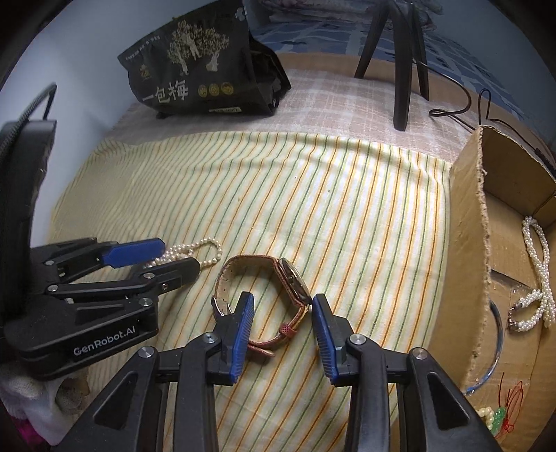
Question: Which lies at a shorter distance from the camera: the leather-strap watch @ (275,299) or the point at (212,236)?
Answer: In the depth comparison of the leather-strap watch @ (275,299) and the point at (212,236), the closer one is the leather-strap watch @ (275,299).

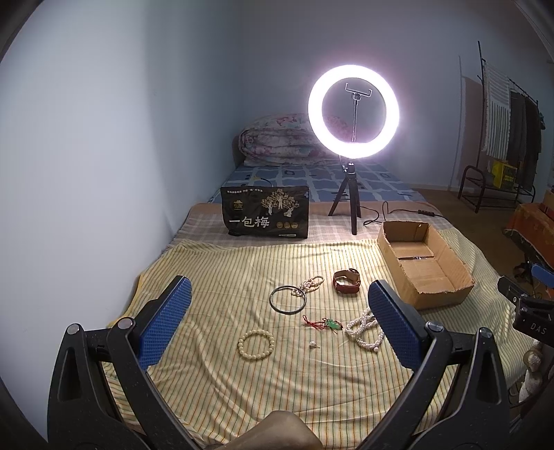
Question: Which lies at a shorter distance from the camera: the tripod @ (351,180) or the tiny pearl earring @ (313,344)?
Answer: In the depth comparison of the tripod @ (351,180) and the tiny pearl earring @ (313,344), the closer one is the tiny pearl earring.

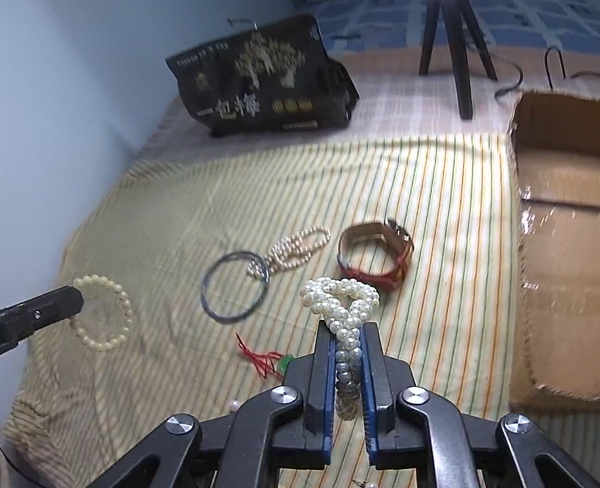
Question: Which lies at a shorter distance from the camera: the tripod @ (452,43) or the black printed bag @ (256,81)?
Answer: In the depth comparison of the tripod @ (452,43) and the black printed bag @ (256,81), the closer one is the tripod.

